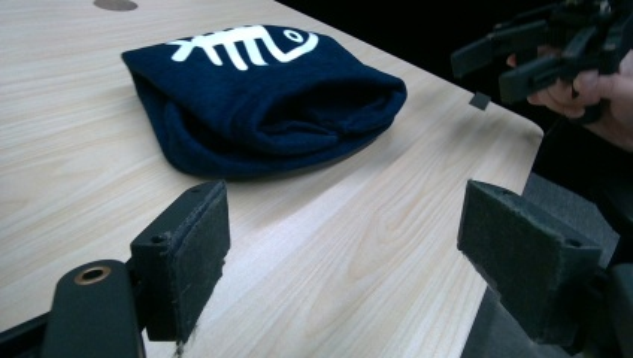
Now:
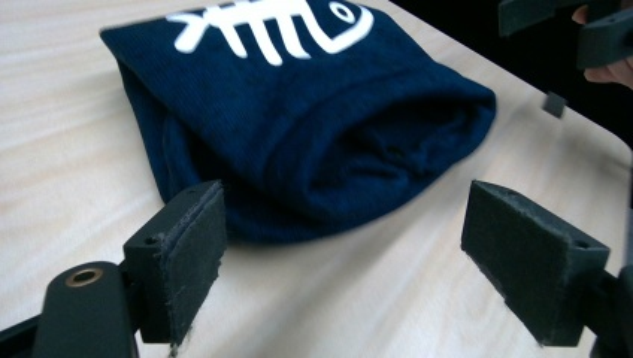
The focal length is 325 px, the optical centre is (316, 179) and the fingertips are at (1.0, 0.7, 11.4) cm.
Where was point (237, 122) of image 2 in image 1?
[213, 100]
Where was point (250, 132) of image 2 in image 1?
[222, 105]
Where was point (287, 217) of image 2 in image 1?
[247, 156]
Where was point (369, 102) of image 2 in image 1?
[300, 82]
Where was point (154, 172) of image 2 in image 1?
[160, 141]
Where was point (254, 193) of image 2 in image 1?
[226, 144]
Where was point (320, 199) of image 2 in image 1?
[265, 136]
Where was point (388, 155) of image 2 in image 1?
[322, 123]
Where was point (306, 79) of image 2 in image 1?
[261, 75]
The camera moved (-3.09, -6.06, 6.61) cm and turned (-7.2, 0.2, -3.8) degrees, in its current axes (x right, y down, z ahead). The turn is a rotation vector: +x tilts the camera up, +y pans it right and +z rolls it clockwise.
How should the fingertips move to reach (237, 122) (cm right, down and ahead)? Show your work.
Match in image 1: (213, 100)
Lens distortion: small
Corrected for the turn = (213, 100) rotated by (7.2, -0.2, 3.8) degrees = (215, 48)
Parallax in y = 48 - 122 = -74 px
Pixels from centre = 48 - 179 = -131 px
Depth = (focal length × move down - pixels from centre × move ahead) / parallax = (325 × (-6.06) - (-131) × 6.61) / (-74) = (-1969.5 - (-865.91)) / (-74) = -1103.59 / (-74) = 14.9 cm
Right of the camera = (x - centre x) × depth / focal length = (237 - 316) × 14.9 / 325 = -3.6 cm
Down from the camera = (y - centre y) × depth / focal length = (122 - 179) × 14.9 / 325 = -2.6 cm
Offset = (right, down, depth) - fingertips = (-3.6, -2.6, 14.9) - (1.0, 0.7, 11.4) = (-4.6, -3.3, 3.5) cm
Between the fingers? no
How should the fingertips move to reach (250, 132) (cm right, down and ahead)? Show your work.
Match in image 1: (222, 105)
Lens distortion: small
Corrected for the turn = (222, 105) rotated by (7.2, -0.2, 3.8) degrees = (224, 54)
Parallax in y = 54 - 132 = -78 px
Pixels from centre = 54 - 179 = -125 px
Depth = (focal length × move down - pixels from centre × move ahead) / parallax = (325 × (-6.06) - (-125) × 6.61) / (-78) = (-1969.5 - (-826.25)) / (-78) = -1143.25 / (-78) = 14.7 cm
Right of the camera = (x - centre x) × depth / focal length = (250 - 316) × 14.7 / 325 = -3.0 cm
Down from the camera = (y - centre y) × depth / focal length = (132 - 179) × 14.7 / 325 = -2.1 cm
Offset = (right, down, depth) - fingertips = (-3.0, -2.1, 14.7) - (1.0, 0.7, 11.4) = (-4.0, -2.8, 3.3) cm
Between the fingers? no
